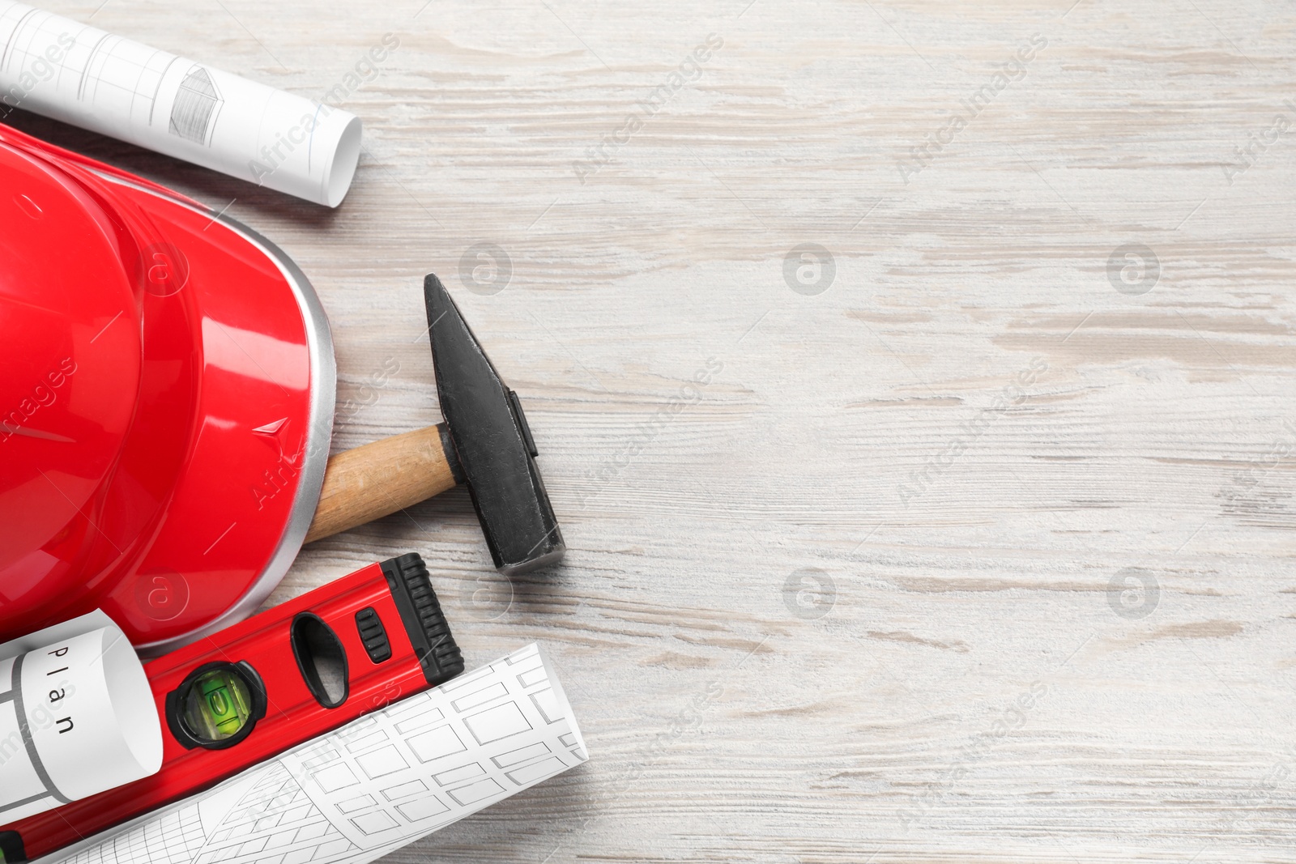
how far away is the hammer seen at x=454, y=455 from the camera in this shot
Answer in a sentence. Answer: I'd say 13.9 inches.
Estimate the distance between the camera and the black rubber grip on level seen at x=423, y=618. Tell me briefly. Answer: Close to 13.8 inches.
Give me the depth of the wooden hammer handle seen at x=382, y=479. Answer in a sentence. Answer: It's 13.8 inches away.
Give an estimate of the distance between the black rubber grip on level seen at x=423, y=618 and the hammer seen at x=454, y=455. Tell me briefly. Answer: Straight line: 2.5 inches.
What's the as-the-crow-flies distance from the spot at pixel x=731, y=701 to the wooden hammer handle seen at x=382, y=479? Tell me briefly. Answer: Best guess: 6.4 inches.
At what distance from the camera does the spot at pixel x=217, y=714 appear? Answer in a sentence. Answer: The camera is 14.0 inches from the spot at pixel x=217, y=714.
